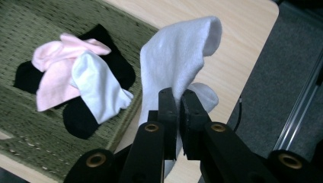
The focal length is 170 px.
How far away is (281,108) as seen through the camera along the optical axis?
39.01 inches

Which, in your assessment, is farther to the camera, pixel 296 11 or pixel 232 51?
pixel 296 11

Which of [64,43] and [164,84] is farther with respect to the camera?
[64,43]

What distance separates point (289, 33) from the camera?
101.4 centimetres

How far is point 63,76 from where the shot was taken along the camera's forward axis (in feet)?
1.041

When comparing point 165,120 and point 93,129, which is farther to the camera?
point 93,129

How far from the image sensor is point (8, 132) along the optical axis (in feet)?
0.905

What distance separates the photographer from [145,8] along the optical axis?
37.2cm

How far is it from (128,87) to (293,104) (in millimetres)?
1085

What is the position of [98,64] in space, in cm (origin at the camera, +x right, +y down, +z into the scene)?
(-11.8, -5.1, 31.3)

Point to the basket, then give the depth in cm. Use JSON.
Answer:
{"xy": [23, 126], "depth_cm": 31.9}

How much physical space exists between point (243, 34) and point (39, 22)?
0.453m

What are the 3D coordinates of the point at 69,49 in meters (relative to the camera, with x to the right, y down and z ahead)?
(-0.184, -0.085, 0.330)

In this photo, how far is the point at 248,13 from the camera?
1.242 feet

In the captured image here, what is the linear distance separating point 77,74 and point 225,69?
309 mm

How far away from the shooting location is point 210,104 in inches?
5.77

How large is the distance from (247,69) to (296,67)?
0.901m

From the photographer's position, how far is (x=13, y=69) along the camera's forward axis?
34.8cm
